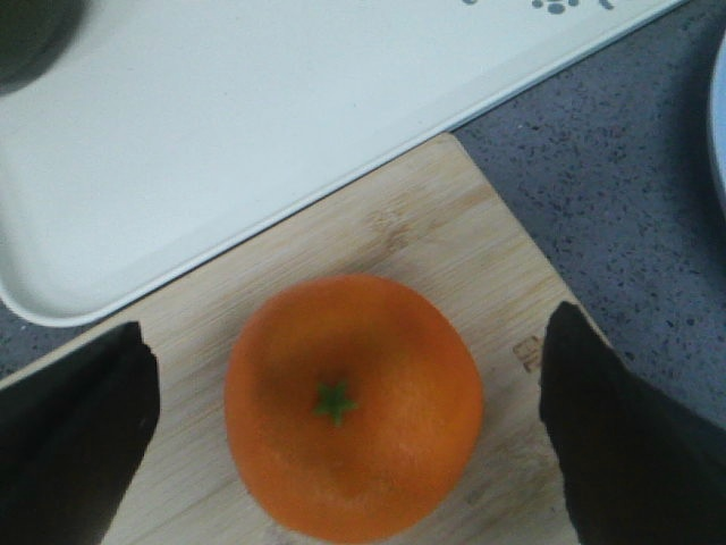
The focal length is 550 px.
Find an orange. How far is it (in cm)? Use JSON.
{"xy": [354, 396], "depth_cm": 14.2}
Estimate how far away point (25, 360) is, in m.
0.22
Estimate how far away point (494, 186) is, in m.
0.23
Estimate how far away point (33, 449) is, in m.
0.07
